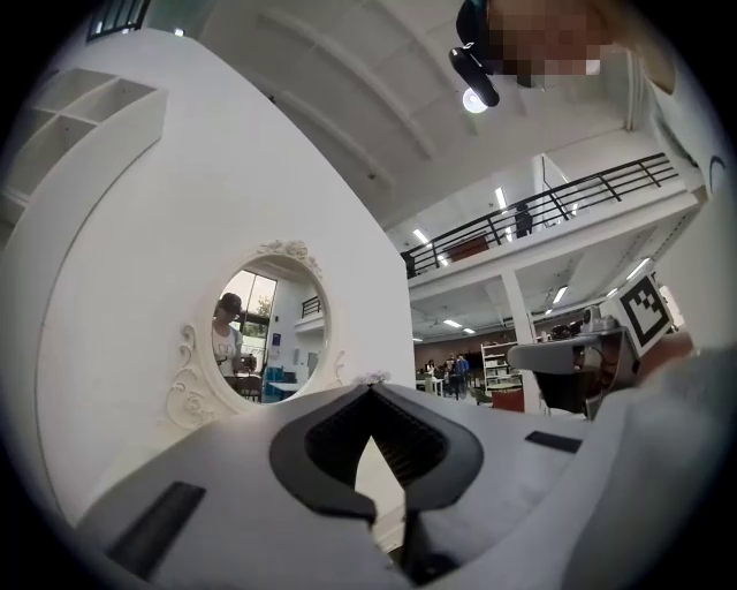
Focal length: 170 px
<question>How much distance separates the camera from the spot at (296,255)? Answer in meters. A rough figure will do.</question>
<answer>0.72 m</answer>
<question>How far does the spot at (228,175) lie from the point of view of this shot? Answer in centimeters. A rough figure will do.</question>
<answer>56 cm</answer>
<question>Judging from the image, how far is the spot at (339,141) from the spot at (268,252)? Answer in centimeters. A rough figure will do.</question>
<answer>464 cm</answer>
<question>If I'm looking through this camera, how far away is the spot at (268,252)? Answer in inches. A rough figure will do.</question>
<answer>25 in</answer>
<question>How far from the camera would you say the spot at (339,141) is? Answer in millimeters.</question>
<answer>3451 mm</answer>
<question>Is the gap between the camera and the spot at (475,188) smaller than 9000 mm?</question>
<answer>yes</answer>
